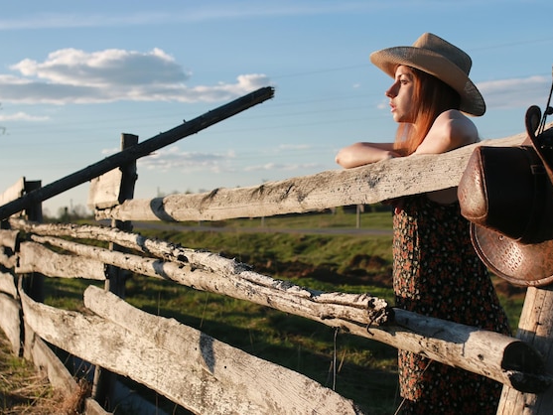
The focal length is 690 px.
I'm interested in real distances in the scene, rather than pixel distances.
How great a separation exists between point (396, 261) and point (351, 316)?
44 cm

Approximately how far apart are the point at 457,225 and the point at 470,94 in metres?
0.49

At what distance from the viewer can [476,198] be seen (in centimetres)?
179

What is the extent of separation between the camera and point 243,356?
2953mm

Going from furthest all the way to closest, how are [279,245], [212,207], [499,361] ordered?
1. [279,245]
2. [212,207]
3. [499,361]

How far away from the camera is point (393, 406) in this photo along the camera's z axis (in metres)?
4.40

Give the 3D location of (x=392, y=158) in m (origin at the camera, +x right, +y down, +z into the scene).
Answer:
(0.40, -0.17, 2.38)

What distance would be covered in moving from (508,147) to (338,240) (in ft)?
46.1

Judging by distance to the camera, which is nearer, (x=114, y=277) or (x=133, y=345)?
(x=133, y=345)

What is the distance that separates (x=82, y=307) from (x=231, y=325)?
207 cm

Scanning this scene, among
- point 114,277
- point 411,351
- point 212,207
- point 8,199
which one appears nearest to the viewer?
point 411,351

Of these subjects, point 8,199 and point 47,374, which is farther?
point 8,199

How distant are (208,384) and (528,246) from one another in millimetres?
1813

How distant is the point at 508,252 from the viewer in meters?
1.89

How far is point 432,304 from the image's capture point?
8.04 ft

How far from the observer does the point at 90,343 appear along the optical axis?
180 inches

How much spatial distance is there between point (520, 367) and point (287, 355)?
13.8 feet

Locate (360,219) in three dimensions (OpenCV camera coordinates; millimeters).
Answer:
(3087, 454, 25350)

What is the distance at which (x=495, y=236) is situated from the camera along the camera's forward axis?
196 centimetres

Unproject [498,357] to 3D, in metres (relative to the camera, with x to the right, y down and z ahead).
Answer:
(0.57, 0.39, 1.78)

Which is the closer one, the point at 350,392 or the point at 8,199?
the point at 350,392

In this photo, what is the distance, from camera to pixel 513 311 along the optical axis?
8.82m

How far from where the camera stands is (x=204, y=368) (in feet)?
10.6
